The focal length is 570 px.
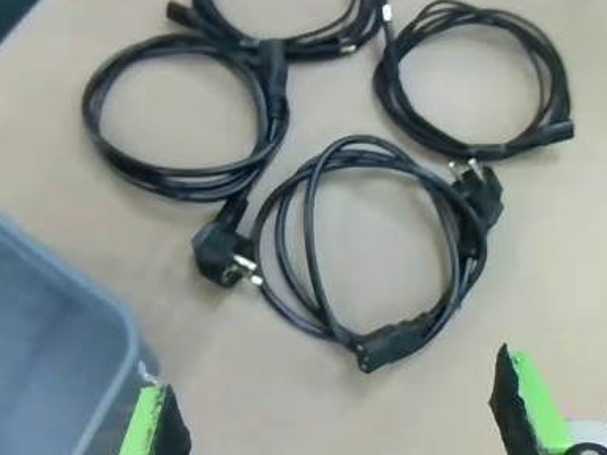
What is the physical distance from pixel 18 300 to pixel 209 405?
159 millimetres

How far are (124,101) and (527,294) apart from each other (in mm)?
350

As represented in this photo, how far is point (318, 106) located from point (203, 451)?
10.72 inches

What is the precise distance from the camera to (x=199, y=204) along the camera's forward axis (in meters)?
0.41

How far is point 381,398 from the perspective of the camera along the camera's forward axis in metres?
0.38

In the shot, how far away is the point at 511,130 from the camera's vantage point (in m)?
0.46

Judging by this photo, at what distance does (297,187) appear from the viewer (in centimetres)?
42.6

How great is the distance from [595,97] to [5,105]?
524 millimetres

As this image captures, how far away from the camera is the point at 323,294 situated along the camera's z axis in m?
0.38

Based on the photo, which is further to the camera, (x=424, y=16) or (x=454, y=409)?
(x=424, y=16)

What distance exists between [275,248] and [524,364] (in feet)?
0.94

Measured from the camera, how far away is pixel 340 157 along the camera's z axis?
1.374 ft

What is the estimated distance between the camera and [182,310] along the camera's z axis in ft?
1.28

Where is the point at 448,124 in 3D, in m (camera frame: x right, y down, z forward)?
(0.117, -0.085, 0.453)

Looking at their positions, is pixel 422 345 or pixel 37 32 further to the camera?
pixel 37 32

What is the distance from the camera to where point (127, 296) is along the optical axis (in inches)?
15.37

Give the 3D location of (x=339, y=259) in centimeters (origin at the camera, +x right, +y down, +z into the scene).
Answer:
(2.5, 2.3, 41.0)

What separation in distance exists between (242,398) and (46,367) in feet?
0.46

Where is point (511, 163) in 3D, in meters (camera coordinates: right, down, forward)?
(0.169, -0.053, 0.447)

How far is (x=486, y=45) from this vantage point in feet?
1.59

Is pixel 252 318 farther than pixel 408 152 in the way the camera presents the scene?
No

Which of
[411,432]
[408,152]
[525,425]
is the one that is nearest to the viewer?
[525,425]

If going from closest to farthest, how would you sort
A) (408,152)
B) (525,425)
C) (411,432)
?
(525,425) < (411,432) < (408,152)
